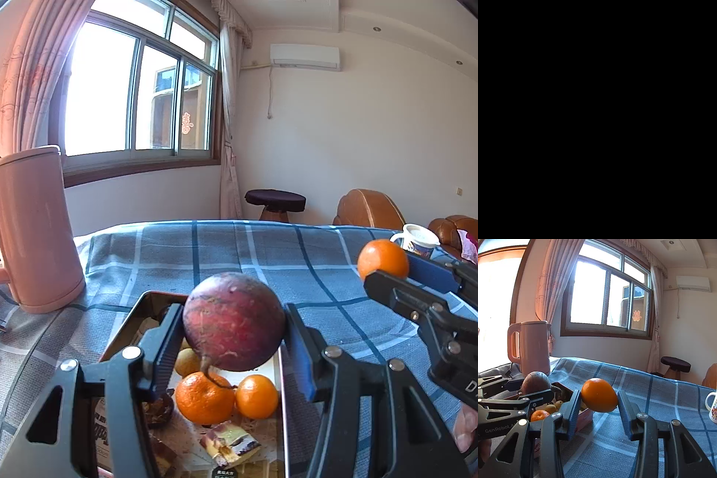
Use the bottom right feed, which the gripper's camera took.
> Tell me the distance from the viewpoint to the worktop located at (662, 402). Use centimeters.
~32.4 centimeters
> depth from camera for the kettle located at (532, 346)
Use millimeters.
~397 millimeters
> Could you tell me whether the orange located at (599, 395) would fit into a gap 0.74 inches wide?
no
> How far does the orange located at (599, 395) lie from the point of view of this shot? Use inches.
~4.2 inches
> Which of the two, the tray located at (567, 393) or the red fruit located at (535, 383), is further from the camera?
the tray
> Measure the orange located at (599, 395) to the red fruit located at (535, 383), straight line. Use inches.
~3.8 inches
